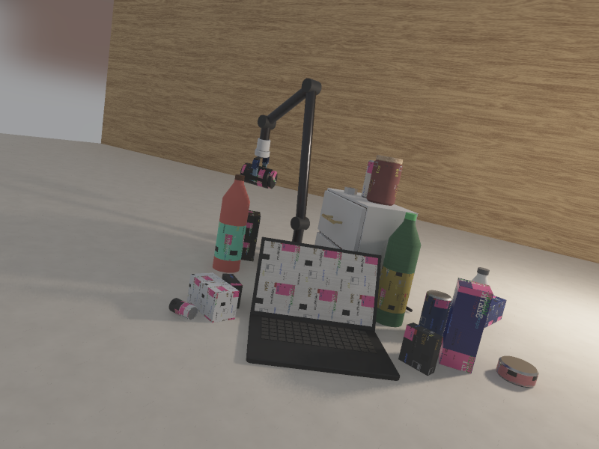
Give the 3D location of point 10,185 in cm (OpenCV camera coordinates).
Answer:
(-139.8, -19.0, 204.0)

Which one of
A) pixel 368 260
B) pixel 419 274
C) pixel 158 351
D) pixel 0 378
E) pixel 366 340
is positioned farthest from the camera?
pixel 419 274

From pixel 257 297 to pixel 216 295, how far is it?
0.390ft

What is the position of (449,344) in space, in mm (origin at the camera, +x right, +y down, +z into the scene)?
(346, 277, 972)

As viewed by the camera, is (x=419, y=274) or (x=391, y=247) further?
(x=419, y=274)

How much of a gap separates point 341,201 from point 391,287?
0.325 metres

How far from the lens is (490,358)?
107.1 cm

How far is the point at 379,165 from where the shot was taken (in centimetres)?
124.9

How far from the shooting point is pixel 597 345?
1307mm

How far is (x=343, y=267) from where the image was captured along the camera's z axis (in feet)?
3.609

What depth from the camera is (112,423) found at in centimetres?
61.0

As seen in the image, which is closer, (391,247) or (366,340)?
(366,340)

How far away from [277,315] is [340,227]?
1.234ft

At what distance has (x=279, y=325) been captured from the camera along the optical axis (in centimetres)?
100.3

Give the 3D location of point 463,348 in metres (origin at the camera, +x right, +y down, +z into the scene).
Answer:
(0.373, 0.283, 0.964)

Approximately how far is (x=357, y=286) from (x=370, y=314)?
0.077 metres

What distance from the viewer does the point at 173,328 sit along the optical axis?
924 mm

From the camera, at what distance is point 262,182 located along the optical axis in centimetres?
179.0

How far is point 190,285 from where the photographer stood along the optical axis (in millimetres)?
1064

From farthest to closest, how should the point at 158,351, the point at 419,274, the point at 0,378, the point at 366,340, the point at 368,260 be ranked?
the point at 419,274 → the point at 368,260 → the point at 366,340 → the point at 158,351 → the point at 0,378

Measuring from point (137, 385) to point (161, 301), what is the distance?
1.185ft

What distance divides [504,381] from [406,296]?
303 mm
